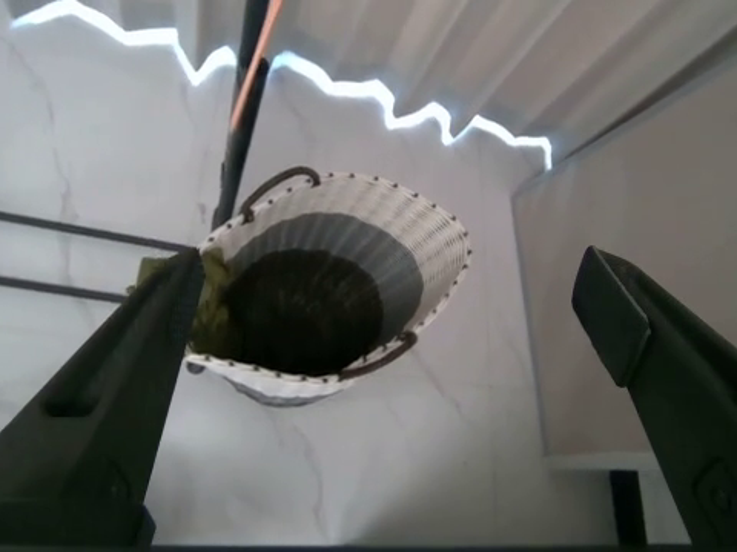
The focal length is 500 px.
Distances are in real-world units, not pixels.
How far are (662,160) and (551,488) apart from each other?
87.1 cm

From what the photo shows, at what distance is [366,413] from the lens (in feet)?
3.98

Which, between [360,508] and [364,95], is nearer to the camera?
[360,508]

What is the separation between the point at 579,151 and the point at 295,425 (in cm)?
107.8

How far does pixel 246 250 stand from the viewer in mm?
902

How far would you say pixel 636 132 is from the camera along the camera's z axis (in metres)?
1.26

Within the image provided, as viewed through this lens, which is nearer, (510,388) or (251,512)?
(251,512)

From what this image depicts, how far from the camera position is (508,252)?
153.3 centimetres

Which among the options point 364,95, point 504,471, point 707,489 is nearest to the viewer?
point 707,489

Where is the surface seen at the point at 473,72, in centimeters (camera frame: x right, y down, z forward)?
(29.7, -57.4, 141.0)

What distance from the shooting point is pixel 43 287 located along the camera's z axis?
1.05m

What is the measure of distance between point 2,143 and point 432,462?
1.27 m

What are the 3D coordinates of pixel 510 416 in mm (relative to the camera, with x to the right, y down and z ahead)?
(383, 379, 1347)

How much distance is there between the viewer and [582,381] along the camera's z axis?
4.187 ft

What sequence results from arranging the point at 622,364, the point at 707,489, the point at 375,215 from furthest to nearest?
the point at 375,215, the point at 622,364, the point at 707,489

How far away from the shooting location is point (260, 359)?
1145 millimetres

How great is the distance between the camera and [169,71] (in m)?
1.32

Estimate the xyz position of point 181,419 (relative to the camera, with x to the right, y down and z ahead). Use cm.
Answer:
(-40.4, 31.2, 106.4)

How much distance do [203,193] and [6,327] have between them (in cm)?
52.0

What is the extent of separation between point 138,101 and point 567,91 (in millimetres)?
1188

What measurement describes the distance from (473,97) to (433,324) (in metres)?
0.69

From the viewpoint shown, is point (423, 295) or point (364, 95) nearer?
point (423, 295)

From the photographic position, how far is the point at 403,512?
1163 millimetres
